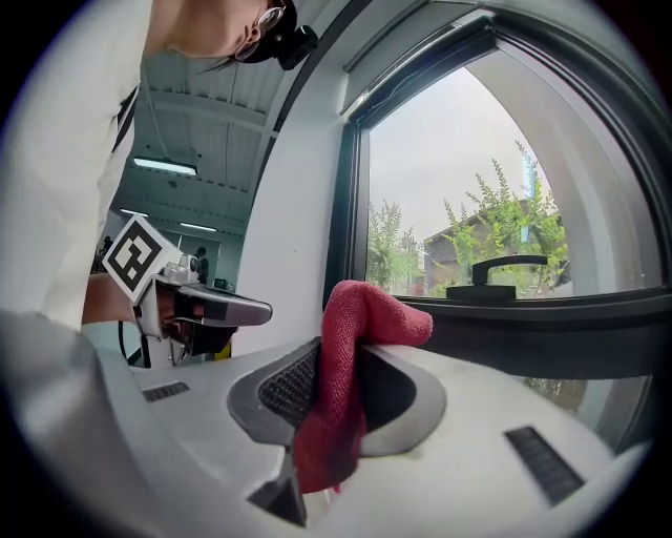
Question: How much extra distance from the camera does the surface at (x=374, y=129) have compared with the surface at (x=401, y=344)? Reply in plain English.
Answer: by 19.7 in

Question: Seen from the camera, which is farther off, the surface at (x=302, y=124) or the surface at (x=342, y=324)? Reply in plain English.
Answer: The surface at (x=302, y=124), by depth.

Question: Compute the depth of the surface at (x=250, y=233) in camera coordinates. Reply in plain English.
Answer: It's roughly 14.0 in from the lens.

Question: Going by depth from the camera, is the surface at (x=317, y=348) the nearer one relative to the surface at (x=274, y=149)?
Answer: Yes

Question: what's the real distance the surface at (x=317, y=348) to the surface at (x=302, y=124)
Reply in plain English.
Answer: approx 27.1 in

